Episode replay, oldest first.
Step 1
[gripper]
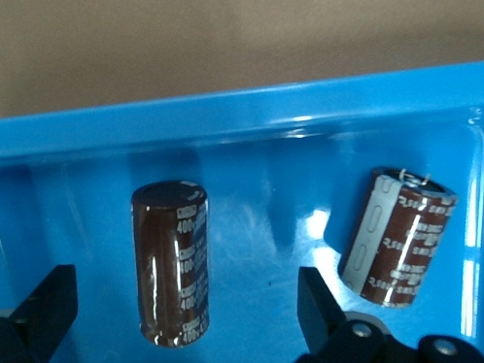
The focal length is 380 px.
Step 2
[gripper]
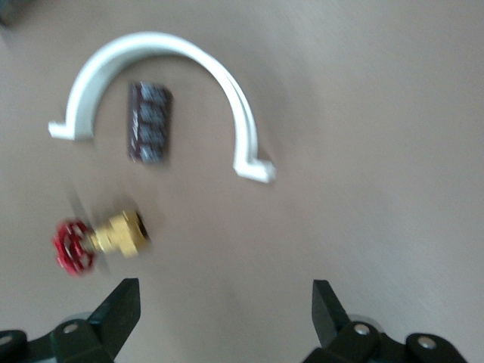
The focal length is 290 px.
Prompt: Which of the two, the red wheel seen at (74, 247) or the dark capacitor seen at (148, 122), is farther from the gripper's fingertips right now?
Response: the red wheel

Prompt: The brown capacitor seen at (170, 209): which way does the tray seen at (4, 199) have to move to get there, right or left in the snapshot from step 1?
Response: right

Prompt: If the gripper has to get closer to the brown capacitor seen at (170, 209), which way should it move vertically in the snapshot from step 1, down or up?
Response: up

